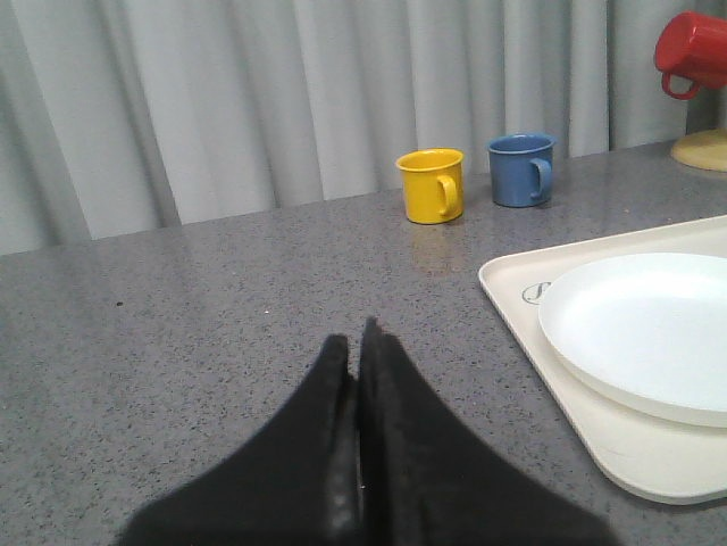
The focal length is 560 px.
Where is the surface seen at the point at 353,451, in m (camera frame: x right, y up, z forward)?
(-0.002, -0.034, 0.095)

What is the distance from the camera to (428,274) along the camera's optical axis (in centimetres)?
52.8

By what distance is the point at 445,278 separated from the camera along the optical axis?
0.515m

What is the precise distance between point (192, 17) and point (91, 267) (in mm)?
319

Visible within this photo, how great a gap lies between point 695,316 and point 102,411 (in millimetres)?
432

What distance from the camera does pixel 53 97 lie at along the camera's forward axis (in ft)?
2.202

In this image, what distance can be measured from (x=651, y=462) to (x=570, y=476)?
0.139 ft

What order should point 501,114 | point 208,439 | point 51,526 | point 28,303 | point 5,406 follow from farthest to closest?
point 501,114 → point 28,303 → point 5,406 → point 208,439 → point 51,526

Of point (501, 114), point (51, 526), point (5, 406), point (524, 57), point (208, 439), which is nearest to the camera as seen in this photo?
point (51, 526)

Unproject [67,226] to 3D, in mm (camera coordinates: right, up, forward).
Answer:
(-403, 28, 762)

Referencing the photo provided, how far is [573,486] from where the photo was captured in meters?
0.290

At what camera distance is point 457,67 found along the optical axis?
0.727 metres

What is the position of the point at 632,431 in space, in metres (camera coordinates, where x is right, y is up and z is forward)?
(0.150, -0.103, 0.314)

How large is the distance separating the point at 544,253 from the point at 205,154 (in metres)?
0.446

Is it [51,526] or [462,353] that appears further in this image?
[462,353]

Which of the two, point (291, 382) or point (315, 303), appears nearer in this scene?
point (291, 382)

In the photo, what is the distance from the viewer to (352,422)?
0.329ft

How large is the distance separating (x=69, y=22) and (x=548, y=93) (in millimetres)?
599

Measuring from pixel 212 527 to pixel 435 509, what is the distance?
23mm

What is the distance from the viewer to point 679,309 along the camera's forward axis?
0.410 m

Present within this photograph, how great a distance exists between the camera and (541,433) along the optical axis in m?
0.325

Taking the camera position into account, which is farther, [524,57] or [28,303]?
[524,57]

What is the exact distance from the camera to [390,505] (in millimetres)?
76
